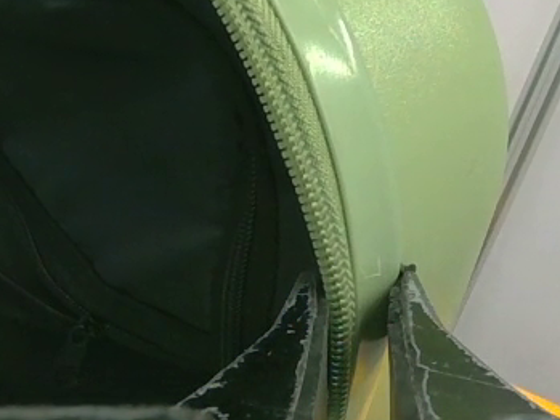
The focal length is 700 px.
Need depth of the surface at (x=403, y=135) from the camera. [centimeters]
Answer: about 15.3 centimeters
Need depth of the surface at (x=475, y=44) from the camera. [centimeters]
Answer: about 19.0 centimeters
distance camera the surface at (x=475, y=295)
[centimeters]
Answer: about 76.7 centimeters
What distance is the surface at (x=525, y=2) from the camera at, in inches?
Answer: about 26.8 inches
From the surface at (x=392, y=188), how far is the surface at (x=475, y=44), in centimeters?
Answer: about 7.2 centimeters
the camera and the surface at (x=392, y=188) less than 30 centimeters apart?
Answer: yes
